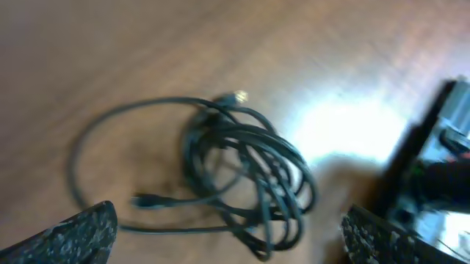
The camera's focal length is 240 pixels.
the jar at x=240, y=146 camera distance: not in view
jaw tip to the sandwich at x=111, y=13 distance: sandwich not found
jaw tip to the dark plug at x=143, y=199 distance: 0.188 m
